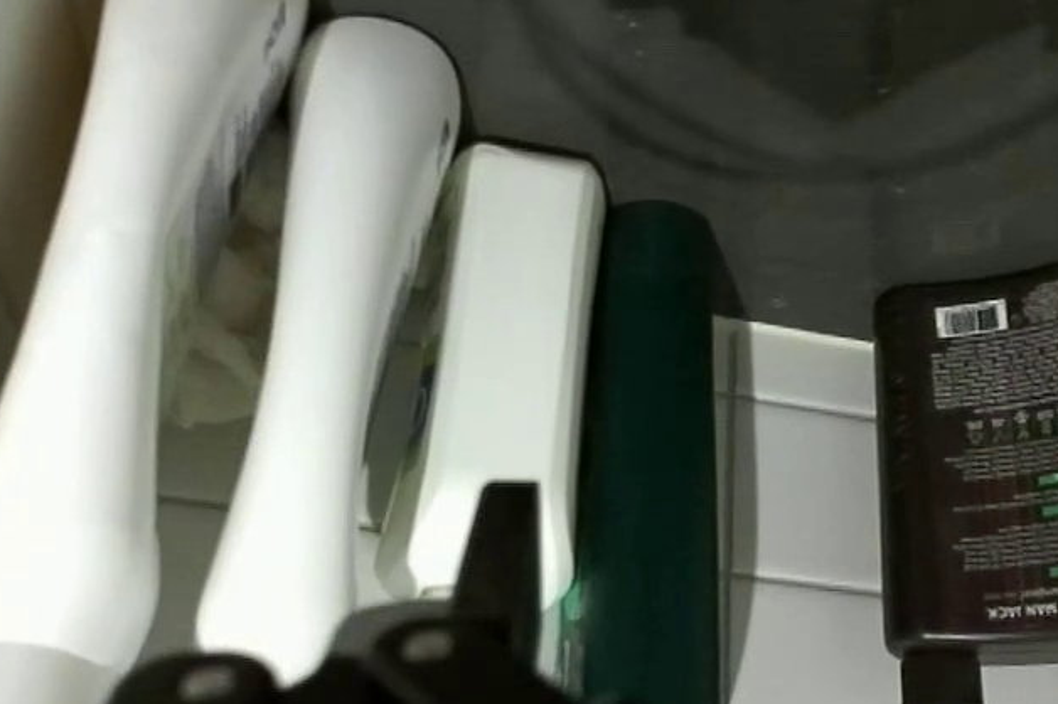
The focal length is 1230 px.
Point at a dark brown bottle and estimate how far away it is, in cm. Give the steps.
Pixel: (1001, 489)
Edge pixels: (977, 280), (1023, 662)
Apparent size = sqrt((1023 - 977)^2 + (662 - 280)^2) = 385 px
Actual size ≈ 13.8 cm
Depth = focal length * actual size / apparent size = 1230 * 13.8 / 385 = 44.1 cm
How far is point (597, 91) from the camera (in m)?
0.372
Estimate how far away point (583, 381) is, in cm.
38.0
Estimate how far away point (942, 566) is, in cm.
41.8
